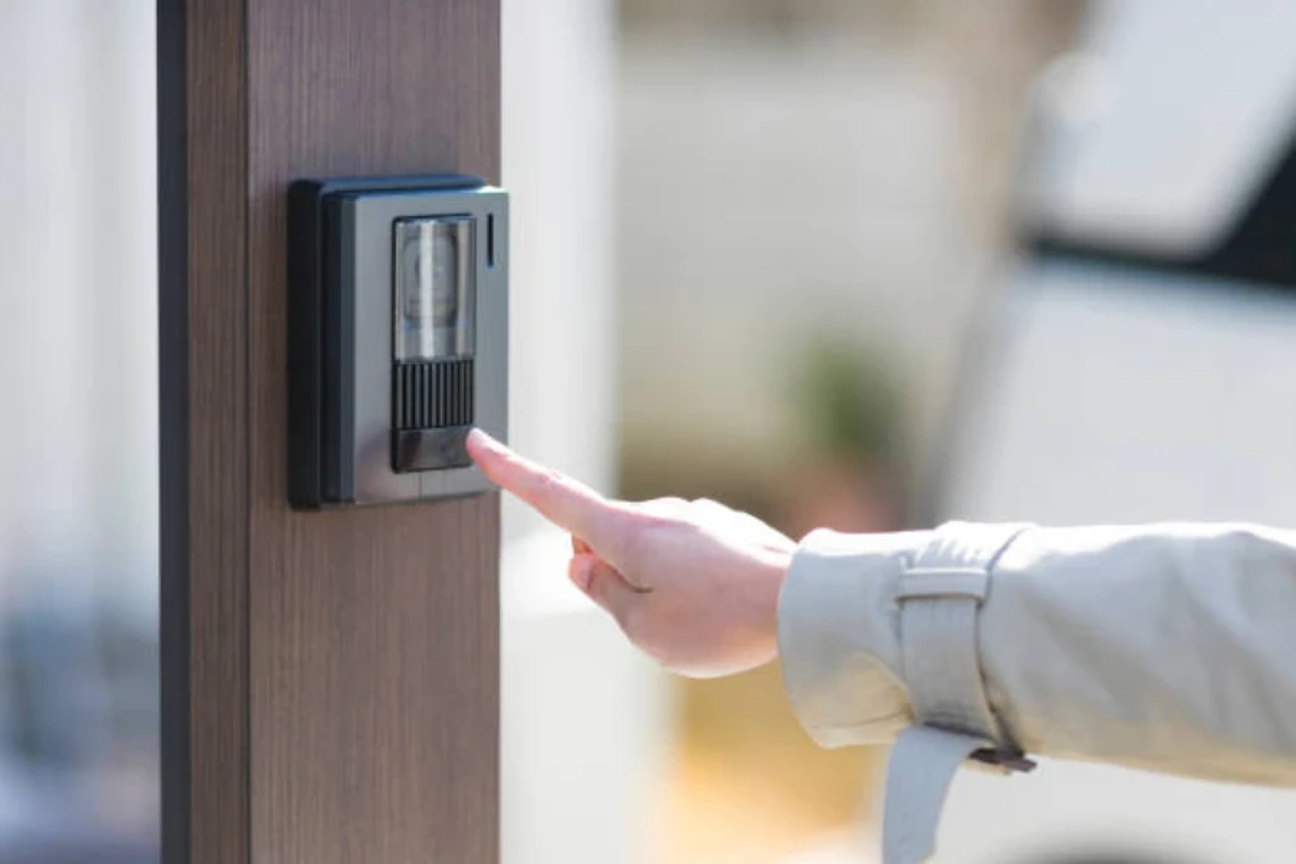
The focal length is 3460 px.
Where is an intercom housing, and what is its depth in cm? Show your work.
Location: (395, 336)
Edges: (378, 503), (412, 177)
Apparent size = √((412 − 378)² + (503 − 177)²) = 328 px
Real size ≈ 17.0 cm
Distance from the camera = focal length × real size / apparent size = 3460 × 17.0 / 328 = 179.3 cm
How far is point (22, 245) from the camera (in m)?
2.373
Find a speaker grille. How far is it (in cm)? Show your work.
Location: (432, 393)
Edges: (392, 402), (471, 385)
Apparent size = √((471 − 392)² + (402 − 385)²) = 81 px
Real size ≈ 4.3 cm
Distance from the camera = focal length × real size / apparent size = 3460 × 4.3 / 81 = 183.7 cm
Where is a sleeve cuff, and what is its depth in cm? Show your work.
Location: (846, 637)
Edges: (840, 746), (846, 536)
Apparent size = √((846 − 840)² + (746 − 536)²) = 210 px
Real size ≈ 10.9 cm
Distance from the camera = focal length × real size / apparent size = 3460 × 10.9 / 210 = 179.6 cm
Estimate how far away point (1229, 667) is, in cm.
175.8
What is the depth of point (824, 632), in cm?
179.3
